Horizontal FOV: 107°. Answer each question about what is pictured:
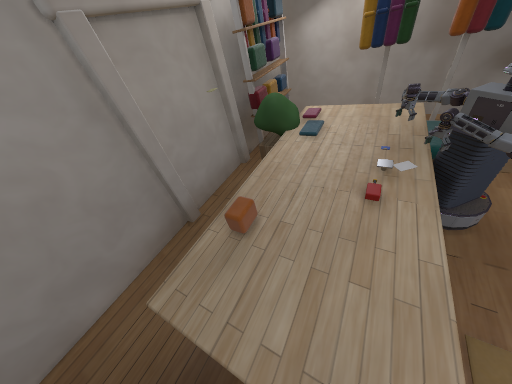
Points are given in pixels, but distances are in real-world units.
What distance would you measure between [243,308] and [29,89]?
1992mm

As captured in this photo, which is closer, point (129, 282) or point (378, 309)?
point (378, 309)

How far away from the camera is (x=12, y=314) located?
1.42 meters

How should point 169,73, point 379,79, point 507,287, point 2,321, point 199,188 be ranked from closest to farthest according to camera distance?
point 2,321 → point 507,287 → point 169,73 → point 199,188 → point 379,79

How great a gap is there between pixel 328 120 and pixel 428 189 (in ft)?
4.78

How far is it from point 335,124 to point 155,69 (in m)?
2.09

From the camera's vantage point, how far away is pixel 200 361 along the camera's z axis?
4.986ft

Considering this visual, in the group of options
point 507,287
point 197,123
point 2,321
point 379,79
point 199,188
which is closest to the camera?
point 2,321

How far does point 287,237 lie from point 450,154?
1.55 metres

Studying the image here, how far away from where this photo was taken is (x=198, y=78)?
244.6 cm

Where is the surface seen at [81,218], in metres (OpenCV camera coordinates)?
(-1.528, 0.232, 1.670)

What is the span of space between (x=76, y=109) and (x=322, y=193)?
206.5 cm

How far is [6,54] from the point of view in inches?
46.88

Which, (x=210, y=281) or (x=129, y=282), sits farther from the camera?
(x=129, y=282)

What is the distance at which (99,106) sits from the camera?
1.63m

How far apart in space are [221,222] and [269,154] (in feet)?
3.27

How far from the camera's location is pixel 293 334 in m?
0.89

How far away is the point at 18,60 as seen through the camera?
1.23m

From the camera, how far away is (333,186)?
1.55m

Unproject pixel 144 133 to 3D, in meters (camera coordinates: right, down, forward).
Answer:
(-1.099, -0.577, 1.880)

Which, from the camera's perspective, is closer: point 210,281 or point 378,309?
point 378,309

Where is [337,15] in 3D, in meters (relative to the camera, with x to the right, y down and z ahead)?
(1.404, -3.041, 3.285)

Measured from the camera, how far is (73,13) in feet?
4.34
